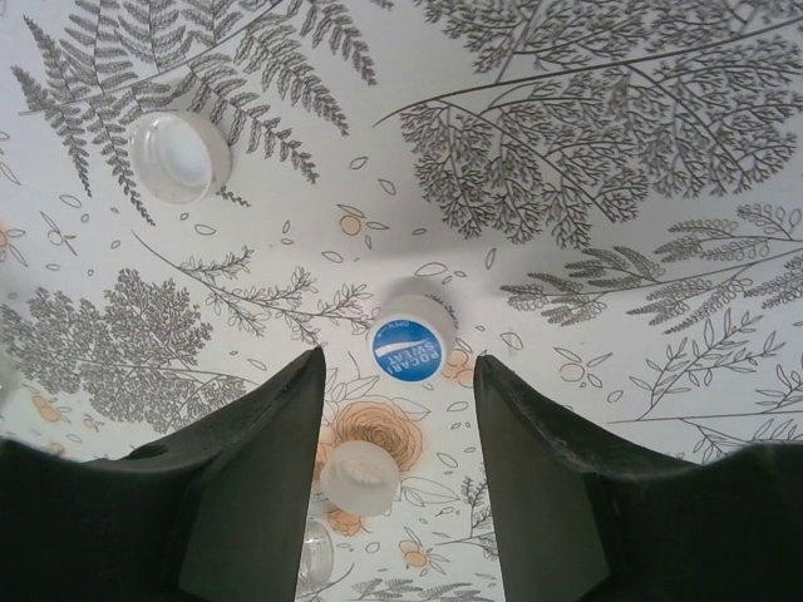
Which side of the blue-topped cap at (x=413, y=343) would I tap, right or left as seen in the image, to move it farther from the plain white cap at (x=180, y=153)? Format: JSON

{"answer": "left"}

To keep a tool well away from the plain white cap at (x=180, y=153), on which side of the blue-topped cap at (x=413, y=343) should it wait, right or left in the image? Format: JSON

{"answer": "right"}

